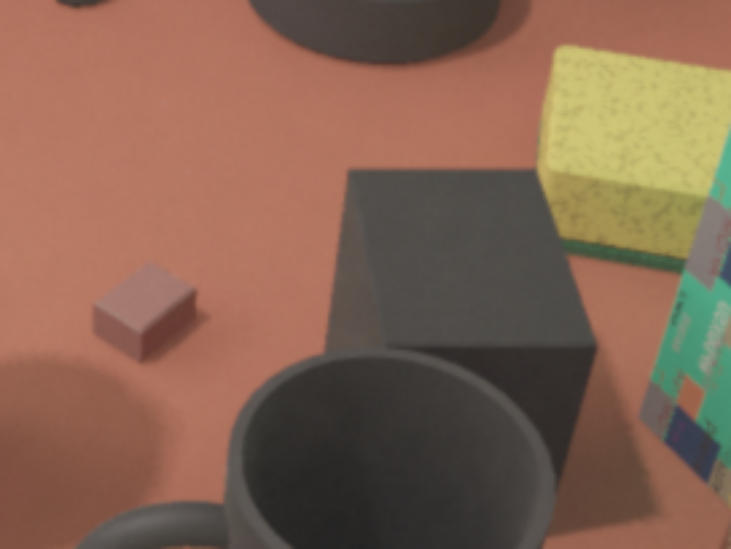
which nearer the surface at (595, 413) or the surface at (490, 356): the surface at (490, 356)
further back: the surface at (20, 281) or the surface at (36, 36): the surface at (36, 36)
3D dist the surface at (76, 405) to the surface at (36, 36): 19 cm
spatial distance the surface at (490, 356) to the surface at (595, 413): 10 cm
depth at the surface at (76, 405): 46 cm
